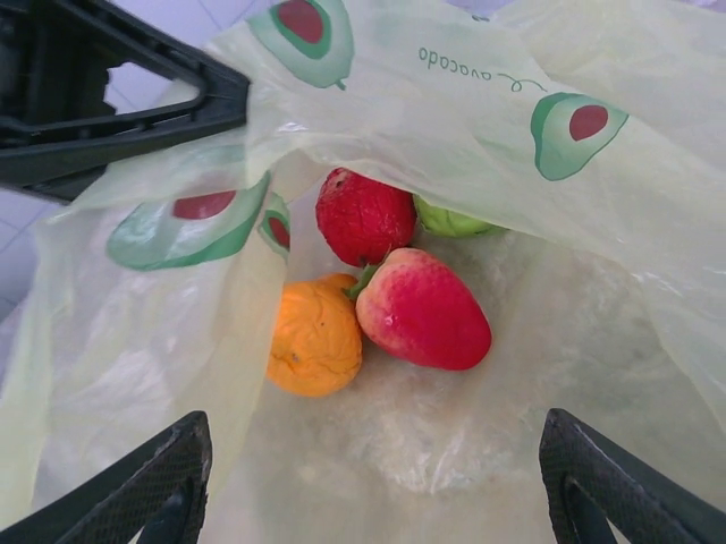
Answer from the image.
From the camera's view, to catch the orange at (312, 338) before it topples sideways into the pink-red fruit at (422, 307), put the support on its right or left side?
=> Right
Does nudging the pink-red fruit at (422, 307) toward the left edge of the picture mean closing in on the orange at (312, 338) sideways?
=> Yes
